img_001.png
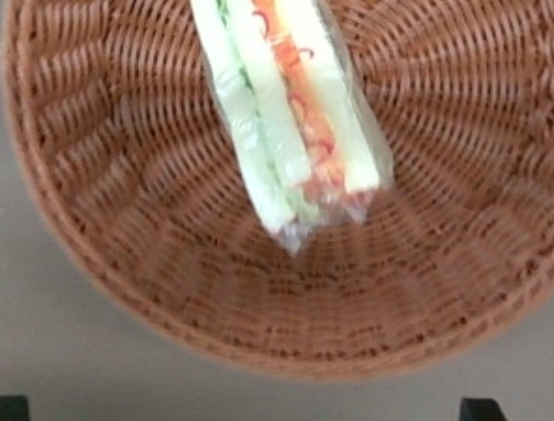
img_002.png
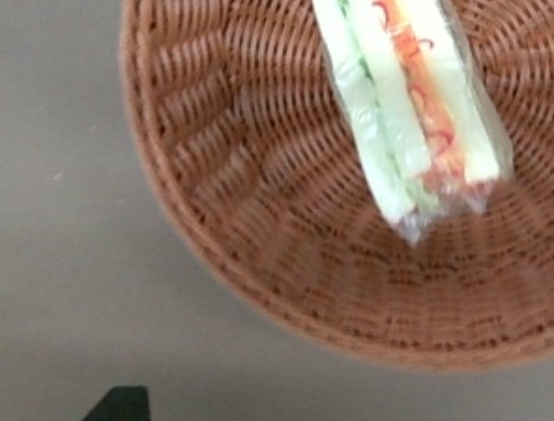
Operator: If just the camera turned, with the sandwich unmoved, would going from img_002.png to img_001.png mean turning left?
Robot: no
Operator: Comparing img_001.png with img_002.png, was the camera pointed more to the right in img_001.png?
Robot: yes
